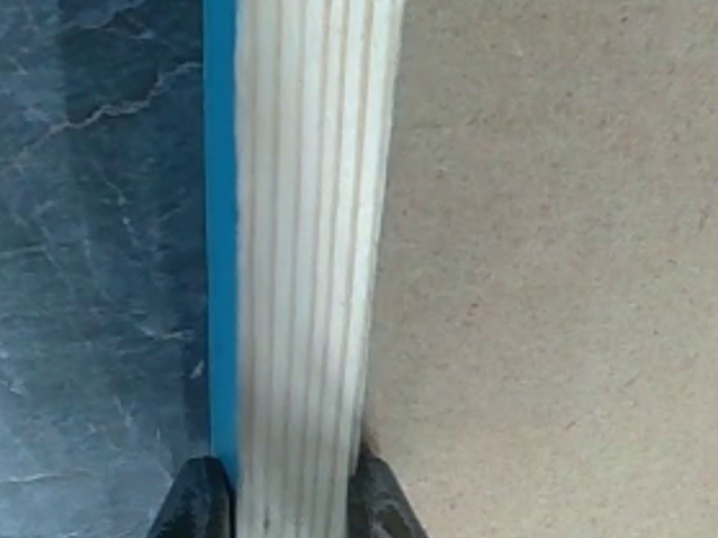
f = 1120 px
checking depth order, the point at (497, 436) or the point at (325, 477) nearer the camera? the point at (325, 477)
i need the depth for the point at (106, 528)
Round it. 6 inches
Please tell me the depth of the point at (196, 325) as seen from the camera. Round it. 5 inches
